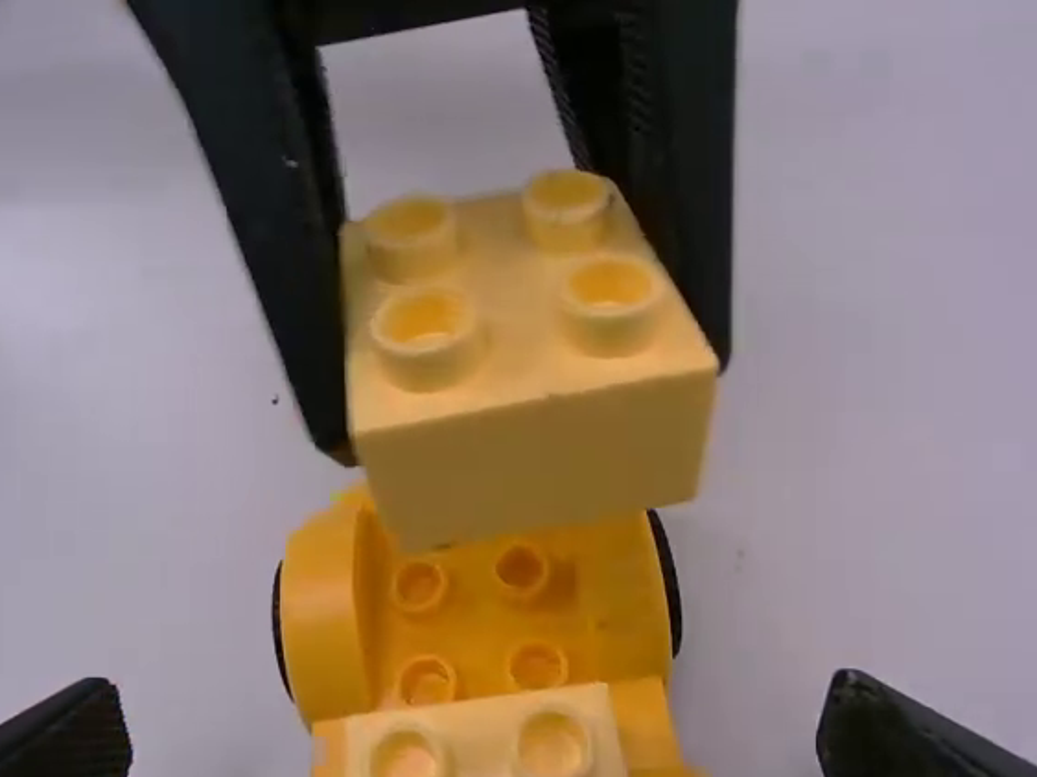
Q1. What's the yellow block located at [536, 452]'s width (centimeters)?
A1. 3.2 cm

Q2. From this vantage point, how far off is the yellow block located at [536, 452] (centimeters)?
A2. 6.5 cm

